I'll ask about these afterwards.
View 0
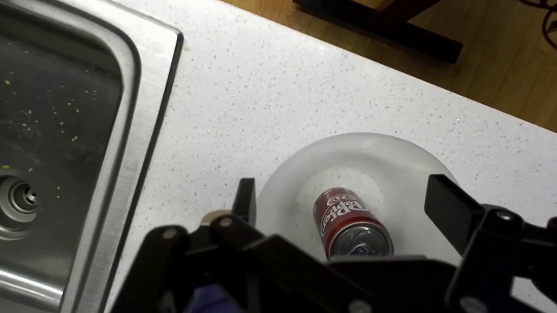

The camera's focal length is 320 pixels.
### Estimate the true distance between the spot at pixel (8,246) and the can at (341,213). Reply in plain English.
Straight-line distance, the spot at pixel (8,246) to the can at (341,213): 381 millimeters.

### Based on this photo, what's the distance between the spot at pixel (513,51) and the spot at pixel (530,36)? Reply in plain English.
distance from the spot at pixel (513,51) to the spot at pixel (530,36) is roughly 81 millimeters

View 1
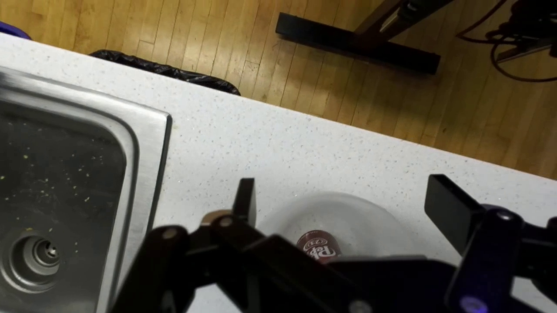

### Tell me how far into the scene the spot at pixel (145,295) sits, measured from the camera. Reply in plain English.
Relative to the camera, the spot at pixel (145,295) sits at a depth of 82 millimeters.

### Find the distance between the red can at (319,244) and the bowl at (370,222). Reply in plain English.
Straight-line distance, the red can at (319,244) to the bowl at (370,222): 83 millimeters.

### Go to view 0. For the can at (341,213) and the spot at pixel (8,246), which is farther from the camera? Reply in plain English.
Between the spot at pixel (8,246) and the can at (341,213), the one that lies farther from the camera is the spot at pixel (8,246).

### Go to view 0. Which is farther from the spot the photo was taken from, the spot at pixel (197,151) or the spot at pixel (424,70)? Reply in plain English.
Of the spot at pixel (197,151) and the spot at pixel (424,70), the camera is farther from the spot at pixel (424,70).

